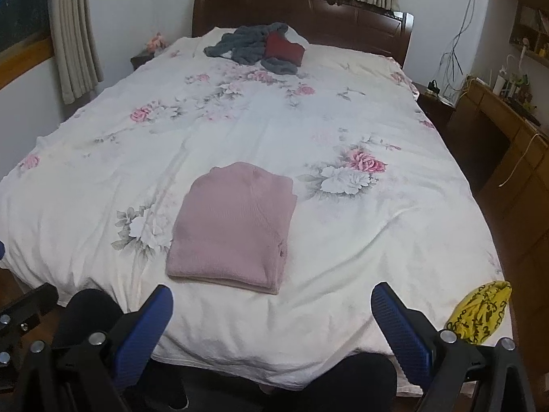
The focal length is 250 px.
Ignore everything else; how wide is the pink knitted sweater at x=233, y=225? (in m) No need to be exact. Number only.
0.23

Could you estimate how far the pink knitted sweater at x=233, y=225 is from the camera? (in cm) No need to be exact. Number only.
46

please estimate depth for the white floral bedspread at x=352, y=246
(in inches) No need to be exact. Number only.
19

